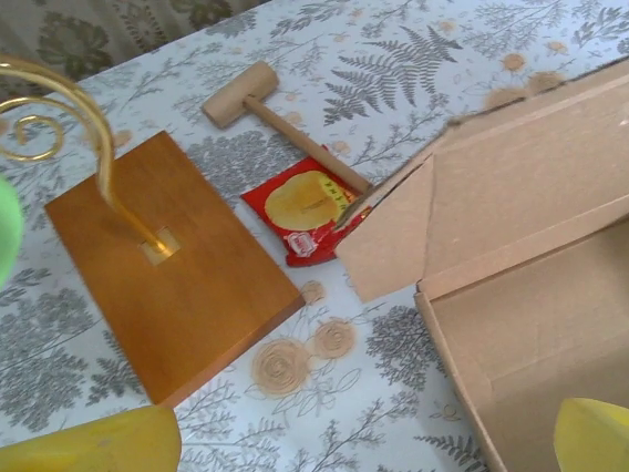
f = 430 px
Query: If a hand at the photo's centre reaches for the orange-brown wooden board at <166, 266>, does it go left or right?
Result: left
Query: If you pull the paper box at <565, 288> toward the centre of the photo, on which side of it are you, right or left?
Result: left
